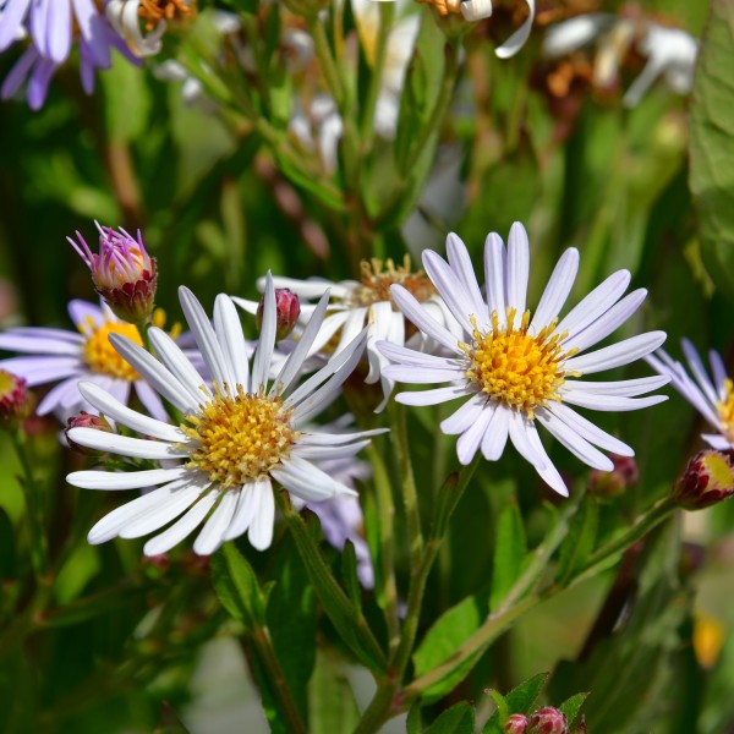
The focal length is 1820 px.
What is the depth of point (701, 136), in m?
0.225
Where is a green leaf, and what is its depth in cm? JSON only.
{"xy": [507, 553], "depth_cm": 20.8}
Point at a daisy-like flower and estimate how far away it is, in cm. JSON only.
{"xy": [219, 434], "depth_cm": 19.5}
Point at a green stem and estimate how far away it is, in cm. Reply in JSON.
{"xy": [387, 543], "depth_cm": 20.2}
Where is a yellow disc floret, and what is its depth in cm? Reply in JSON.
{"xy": [518, 363], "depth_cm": 19.3}
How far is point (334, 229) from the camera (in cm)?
24.2
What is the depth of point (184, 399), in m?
0.199
